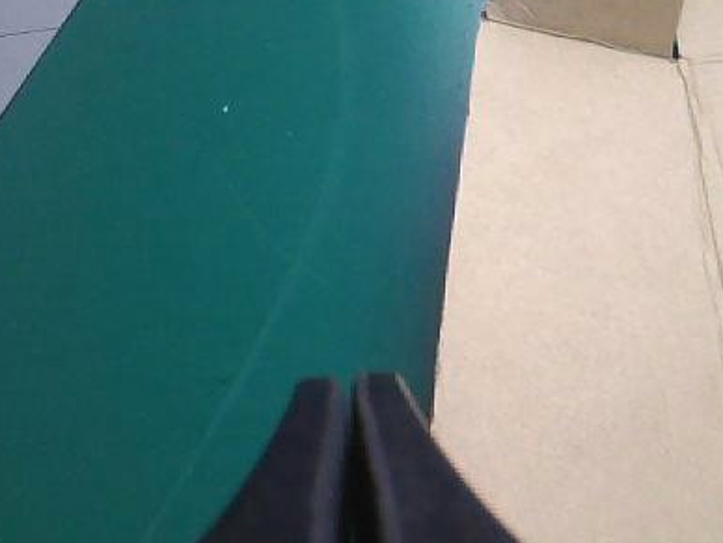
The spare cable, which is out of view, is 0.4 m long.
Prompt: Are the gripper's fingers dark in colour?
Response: Yes, they are.

Prompt: In three-dimensional space, how far apart are the box near column 587, row 361 and point column 40, row 437, in cm?
Response: 20.4

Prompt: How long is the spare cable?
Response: The spare cable is 0.4 m long.

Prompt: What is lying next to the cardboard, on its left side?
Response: A flat green surface.

Prompt: Need to know how much deeper point column 27, row 32 is than point column 576, row 267. In cm, please.
Response: 126.4

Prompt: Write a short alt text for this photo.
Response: A dark gripper points over a green surface with tan cardboard beside it.

